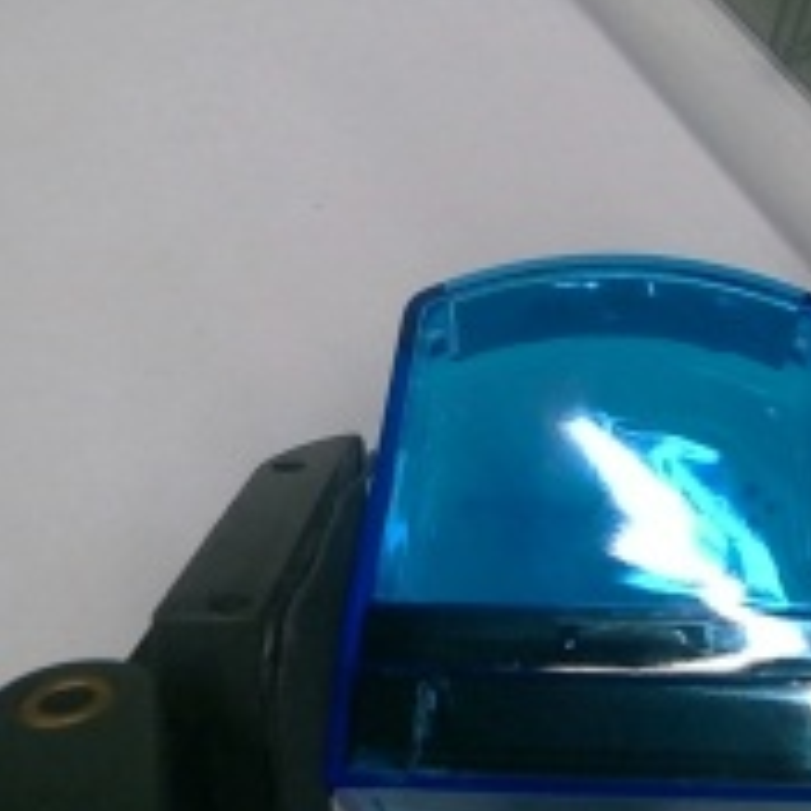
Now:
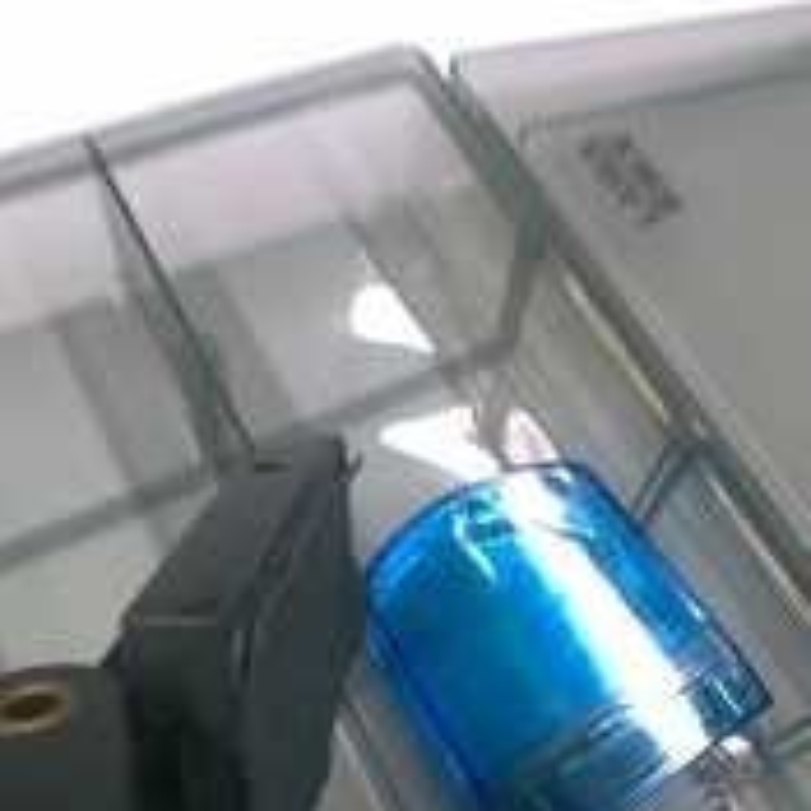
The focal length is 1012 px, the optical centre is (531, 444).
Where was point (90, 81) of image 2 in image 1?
out of view
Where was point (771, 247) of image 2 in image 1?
out of view
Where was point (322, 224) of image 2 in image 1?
out of view
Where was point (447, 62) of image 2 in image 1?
out of view
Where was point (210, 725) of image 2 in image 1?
on the gripper
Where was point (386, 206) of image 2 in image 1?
out of view
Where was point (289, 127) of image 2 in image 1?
out of view
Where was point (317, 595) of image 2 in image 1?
on the gripper
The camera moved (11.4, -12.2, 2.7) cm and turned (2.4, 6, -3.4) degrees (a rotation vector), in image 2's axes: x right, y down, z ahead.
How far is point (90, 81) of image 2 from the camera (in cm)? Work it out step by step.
Match in image 1: out of view, so can't triangulate
Depth ≈ 23.3 cm
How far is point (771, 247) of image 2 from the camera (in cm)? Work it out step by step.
Match in image 1: out of view, so can't triangulate
Depth ≈ 24.1 cm
